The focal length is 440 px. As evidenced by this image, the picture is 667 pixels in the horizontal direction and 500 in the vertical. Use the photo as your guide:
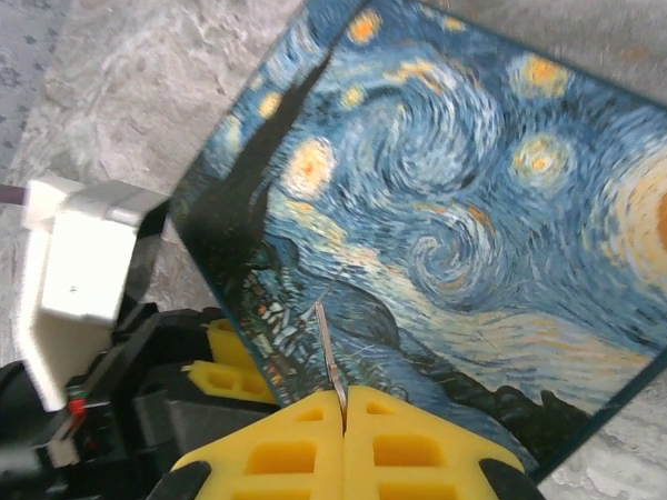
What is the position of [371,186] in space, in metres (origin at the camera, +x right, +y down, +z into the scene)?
(0.012, -0.020, 0.137)

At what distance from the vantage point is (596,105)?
0.105m

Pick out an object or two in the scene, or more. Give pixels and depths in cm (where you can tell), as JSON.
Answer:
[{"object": "key", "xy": [329, 353]}, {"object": "box lid", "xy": [470, 203], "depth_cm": 11.7}]

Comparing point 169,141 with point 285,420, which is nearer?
point 285,420

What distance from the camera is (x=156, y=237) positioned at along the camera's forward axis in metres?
0.159

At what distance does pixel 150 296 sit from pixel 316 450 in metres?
0.276

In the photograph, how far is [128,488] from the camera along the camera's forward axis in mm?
143

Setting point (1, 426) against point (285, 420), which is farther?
point (1, 426)

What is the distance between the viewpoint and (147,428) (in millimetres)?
144

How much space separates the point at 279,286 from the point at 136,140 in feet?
0.978

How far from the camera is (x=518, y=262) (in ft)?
0.351

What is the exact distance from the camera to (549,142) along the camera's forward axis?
0.109 metres

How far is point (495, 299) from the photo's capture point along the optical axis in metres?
0.108

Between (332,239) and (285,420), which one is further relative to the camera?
(332,239)

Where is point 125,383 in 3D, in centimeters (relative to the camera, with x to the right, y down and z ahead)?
(-7.2, 4.6, 15.0)

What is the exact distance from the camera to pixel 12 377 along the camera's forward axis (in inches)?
6.66

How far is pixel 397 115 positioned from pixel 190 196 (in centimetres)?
9.9

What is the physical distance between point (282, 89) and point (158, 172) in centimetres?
21.1
